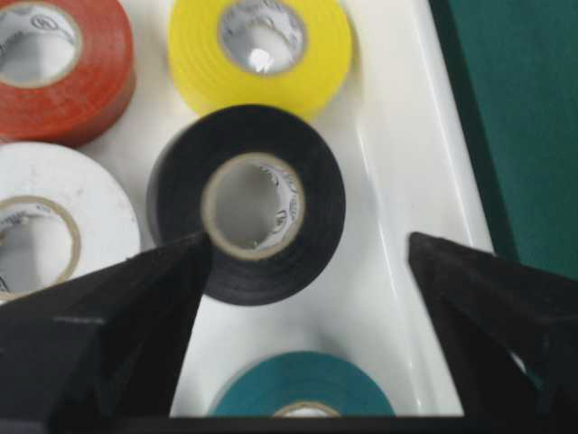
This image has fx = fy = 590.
proximity winner the spot at (327, 360) vs the spot at (551, 125)	The spot at (327, 360)
the spot at (254, 143) camera range	0.211 m
distance from camera to the spot at (411, 346)	0.235 m
farther from camera (the spot at (520, 41) vs the green roll at (302, 389))	The spot at (520, 41)
distance between the spot at (278, 141) and the green roll at (302, 389)	0.089 m
